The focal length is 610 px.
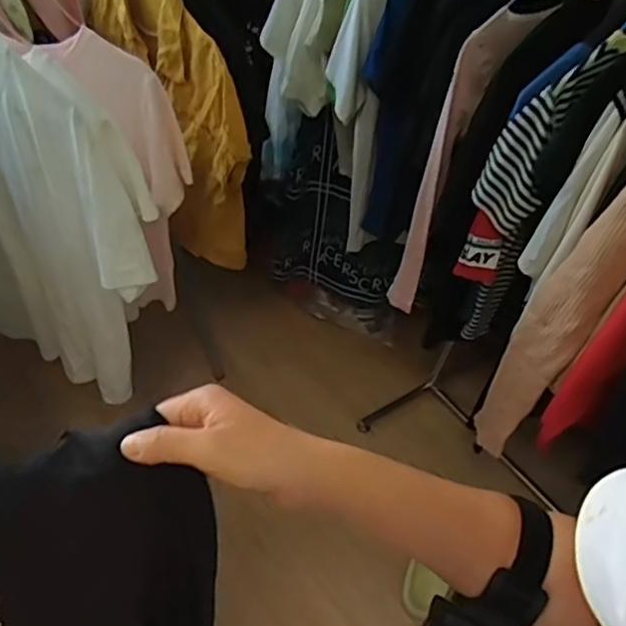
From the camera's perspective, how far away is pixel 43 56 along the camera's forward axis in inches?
33.55

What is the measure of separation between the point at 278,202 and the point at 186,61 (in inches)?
26.28

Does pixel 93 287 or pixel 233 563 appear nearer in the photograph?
pixel 93 287

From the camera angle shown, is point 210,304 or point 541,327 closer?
point 541,327

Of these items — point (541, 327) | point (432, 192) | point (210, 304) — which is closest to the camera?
point (541, 327)

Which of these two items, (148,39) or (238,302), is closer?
(148,39)

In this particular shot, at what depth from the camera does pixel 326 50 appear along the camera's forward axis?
4.053 ft

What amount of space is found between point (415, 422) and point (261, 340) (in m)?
0.51

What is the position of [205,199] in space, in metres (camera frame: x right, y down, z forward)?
(-0.214, -0.224, 1.209)

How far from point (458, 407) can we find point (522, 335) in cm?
78.4

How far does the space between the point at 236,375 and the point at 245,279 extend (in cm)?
28.9

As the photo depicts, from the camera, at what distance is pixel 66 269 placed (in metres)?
1.08

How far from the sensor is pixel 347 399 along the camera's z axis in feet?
5.85

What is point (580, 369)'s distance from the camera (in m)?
1.03

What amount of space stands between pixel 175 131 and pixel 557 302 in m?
0.67

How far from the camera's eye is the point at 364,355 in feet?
6.00

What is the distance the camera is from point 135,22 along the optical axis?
3.579 ft

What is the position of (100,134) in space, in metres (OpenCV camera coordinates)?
(-0.307, -0.257, 0.872)

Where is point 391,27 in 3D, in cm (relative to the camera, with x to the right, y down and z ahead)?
(14.3, -52.8, 115.0)

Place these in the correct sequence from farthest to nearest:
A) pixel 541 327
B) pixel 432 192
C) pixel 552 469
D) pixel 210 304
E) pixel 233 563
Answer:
1. pixel 210 304
2. pixel 552 469
3. pixel 233 563
4. pixel 432 192
5. pixel 541 327

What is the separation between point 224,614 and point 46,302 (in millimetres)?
755

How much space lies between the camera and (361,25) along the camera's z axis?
1153 millimetres

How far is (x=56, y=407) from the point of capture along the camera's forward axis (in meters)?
1.69
